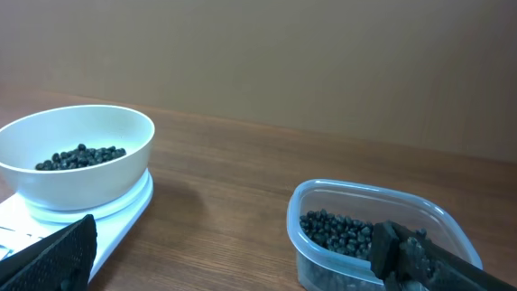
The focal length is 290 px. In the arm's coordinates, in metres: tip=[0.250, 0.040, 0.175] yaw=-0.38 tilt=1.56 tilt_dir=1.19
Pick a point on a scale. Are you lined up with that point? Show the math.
Scale: at (18, 223)
Going straight down, the gripper lands: below the image
Offset right in the image ≈ -0.222 m
Offset up in the image ≈ 0.161 m
Image right, in the arm's axes = (cos(yaw), sin(yaw)) = (cos(-0.38), sin(-0.38)) = (0.929, -0.371)
Image up, in the arm's axes = (-sin(yaw), cos(yaw)) = (0.371, 0.929)
Move = offset right × image right + offset up × image up = -0.222 × (0.929, -0.371) + 0.161 × (0.371, 0.929) = (-0.147, 0.232) m
Goal = tip + move = (0.250, 0.040) + (-0.147, 0.232) = (0.103, 0.272) m
Length of the move = √((-0.147)² + 0.232²) = 0.275 m
Lined up (within 0.02 m)? 0.275 ≥ 0.02, so no
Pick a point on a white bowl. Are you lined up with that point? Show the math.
White bowl: at (96, 125)
Going straight down, the gripper lands: below the image
Offset right in the image ≈ -0.193 m
Offset up in the image ≈ 0.295 m
Image right, in the arm's axes = (cos(yaw), sin(yaw)) = (cos(-0.38), sin(-0.38)) = (0.929, -0.371)
Image up, in the arm's axes = (-sin(yaw), cos(yaw)) = (0.371, 0.929)
Move = offset right × image right + offset up × image up = -0.193 × (0.929, -0.371) + 0.295 × (0.371, 0.929) = (-0.070, 0.346) m
Goal = tip + move = (0.250, 0.040) + (-0.070, 0.346) = (0.180, 0.386) m
Length of the move = √((-0.070)² + 0.346²) = 0.353 m
Lined up (within 0.02 m)? 0.353 ≥ 0.02, so no
